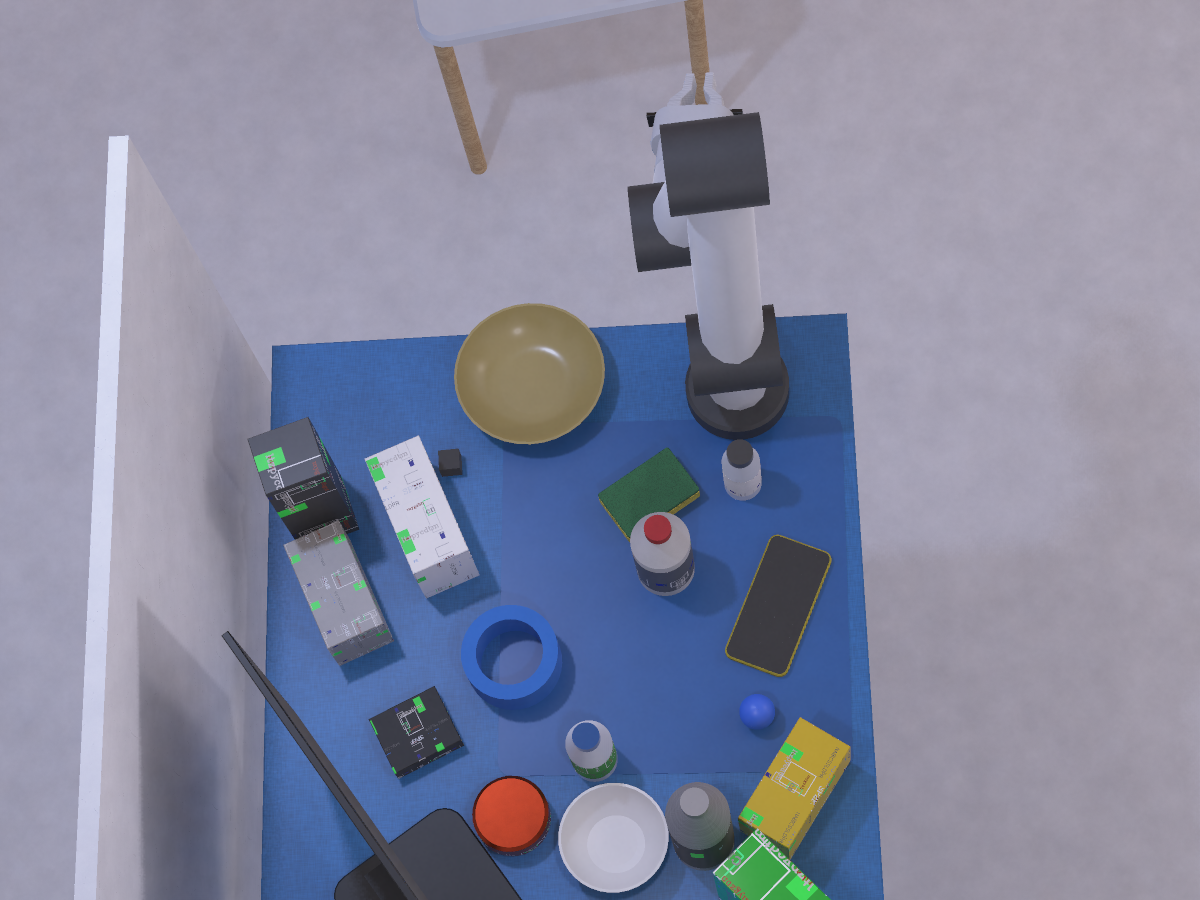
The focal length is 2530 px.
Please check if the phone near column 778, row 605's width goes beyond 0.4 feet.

Nope

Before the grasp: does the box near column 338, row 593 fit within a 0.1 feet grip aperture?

Nope

